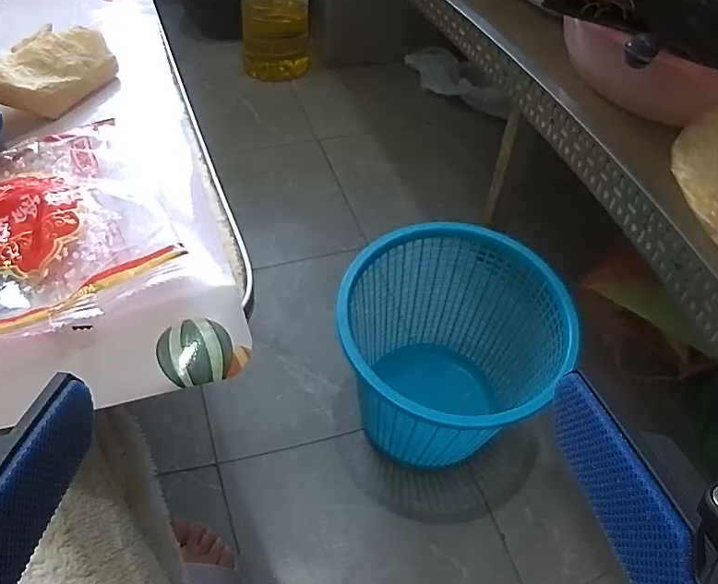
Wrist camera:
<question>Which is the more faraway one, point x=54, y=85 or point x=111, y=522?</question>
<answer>Point x=54, y=85.</answer>
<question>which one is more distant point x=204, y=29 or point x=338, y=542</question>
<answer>Point x=204, y=29.</answer>
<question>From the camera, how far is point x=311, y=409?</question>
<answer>69.6 centimetres.</answer>
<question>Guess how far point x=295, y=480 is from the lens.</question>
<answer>63.7 centimetres.</answer>
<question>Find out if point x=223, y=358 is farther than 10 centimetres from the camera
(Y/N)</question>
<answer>Y.</answer>
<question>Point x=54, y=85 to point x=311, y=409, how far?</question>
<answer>50.2 centimetres.</answer>
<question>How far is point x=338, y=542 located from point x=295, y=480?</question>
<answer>9.0 centimetres.</answer>
